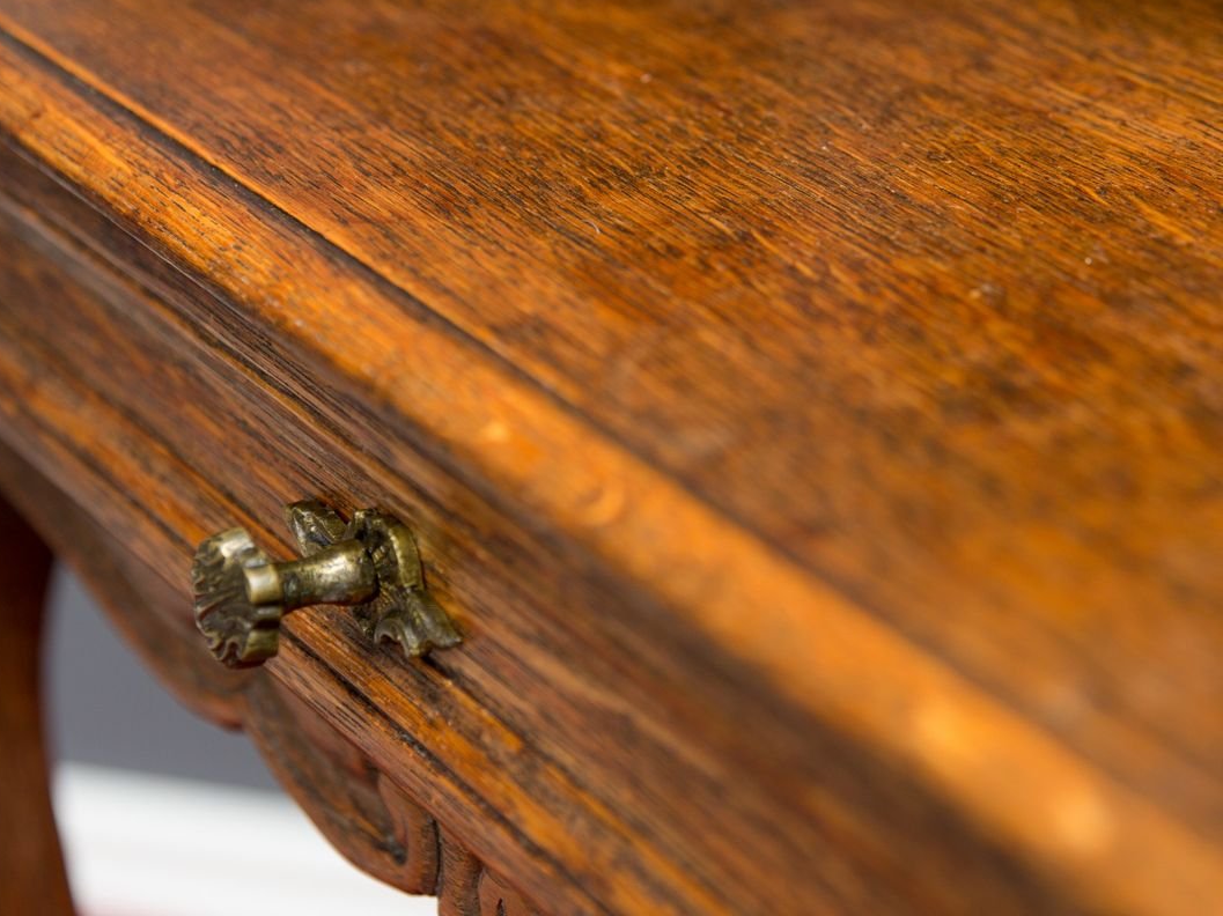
(1) how wide would u say the metal hardware is
Solution: 30 mm
(2) How far away from the viewer does the metal hardware sit?
Solution: 518 mm
